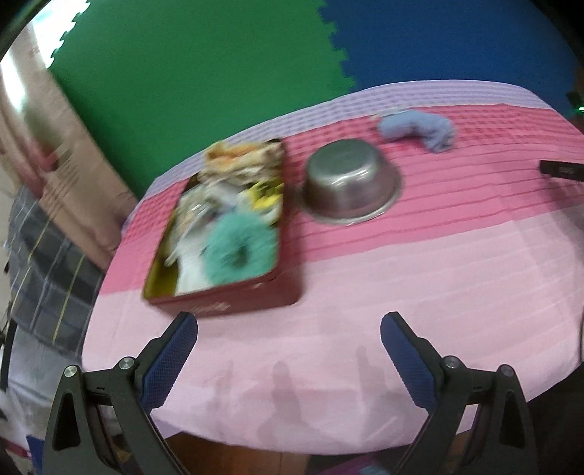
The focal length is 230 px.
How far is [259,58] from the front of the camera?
0.410m

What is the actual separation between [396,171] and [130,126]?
0.716 meters

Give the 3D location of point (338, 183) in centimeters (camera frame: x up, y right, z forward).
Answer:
(5.3, 4.6, 22.1)

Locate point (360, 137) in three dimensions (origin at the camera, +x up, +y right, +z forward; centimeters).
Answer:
(15.9, 10.9, 32.9)

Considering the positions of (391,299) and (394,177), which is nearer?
(391,299)

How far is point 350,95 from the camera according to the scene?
445 millimetres

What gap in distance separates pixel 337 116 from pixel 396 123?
0.174 metres

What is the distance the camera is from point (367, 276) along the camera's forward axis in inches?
7.40

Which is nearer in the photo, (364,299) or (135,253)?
(364,299)

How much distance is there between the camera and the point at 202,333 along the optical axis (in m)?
0.212

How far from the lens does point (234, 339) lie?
19.5cm

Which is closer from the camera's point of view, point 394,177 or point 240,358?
point 240,358

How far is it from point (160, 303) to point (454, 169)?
0.367 meters

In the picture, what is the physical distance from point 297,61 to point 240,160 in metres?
0.361

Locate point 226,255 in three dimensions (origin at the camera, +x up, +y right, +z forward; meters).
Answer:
(-0.016, -0.059, 0.200)

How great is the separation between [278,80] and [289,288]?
19.50 inches

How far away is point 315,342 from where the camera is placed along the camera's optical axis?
0.168 m

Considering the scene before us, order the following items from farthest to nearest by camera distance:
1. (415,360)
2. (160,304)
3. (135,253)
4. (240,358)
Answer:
(135,253), (160,304), (240,358), (415,360)

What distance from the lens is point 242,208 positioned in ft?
0.714

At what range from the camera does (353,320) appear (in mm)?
169

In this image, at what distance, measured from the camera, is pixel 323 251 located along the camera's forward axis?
8.74 inches

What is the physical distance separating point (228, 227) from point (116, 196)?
651 mm

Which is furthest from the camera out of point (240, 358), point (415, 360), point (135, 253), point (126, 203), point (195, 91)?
point (126, 203)
